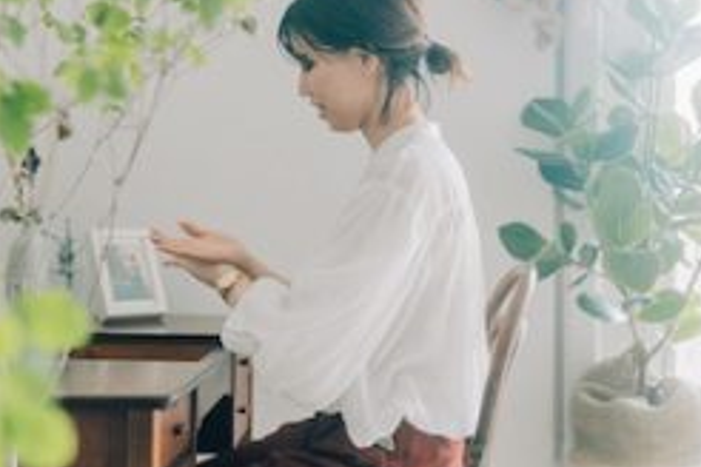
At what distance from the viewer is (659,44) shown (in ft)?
9.11

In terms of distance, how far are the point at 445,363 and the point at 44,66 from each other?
1027 mm

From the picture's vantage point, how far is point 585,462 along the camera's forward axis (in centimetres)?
274

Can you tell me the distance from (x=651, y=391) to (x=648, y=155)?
0.48 meters

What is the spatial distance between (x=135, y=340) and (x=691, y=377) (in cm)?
141

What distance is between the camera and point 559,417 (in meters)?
2.96

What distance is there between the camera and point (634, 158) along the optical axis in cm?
273

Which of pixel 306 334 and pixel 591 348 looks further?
pixel 591 348

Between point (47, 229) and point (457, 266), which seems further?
point (47, 229)

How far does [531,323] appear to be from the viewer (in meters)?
2.96

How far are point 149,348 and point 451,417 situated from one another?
0.62m

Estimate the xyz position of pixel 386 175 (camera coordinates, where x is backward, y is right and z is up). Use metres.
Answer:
(-2.04, 0.05, 0.09)

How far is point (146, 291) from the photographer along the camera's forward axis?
2713 millimetres

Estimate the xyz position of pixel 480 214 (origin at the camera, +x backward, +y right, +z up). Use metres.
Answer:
(-2.96, 0.28, 0.04)

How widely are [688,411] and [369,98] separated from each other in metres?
1.02

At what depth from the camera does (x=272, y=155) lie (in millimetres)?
2964

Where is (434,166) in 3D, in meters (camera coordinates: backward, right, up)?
(-2.05, 0.13, 0.10)

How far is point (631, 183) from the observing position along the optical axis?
2.59m

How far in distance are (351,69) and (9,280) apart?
2.29 feet

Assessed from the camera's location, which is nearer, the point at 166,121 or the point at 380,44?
the point at 380,44

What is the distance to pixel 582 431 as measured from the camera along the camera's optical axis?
274 cm
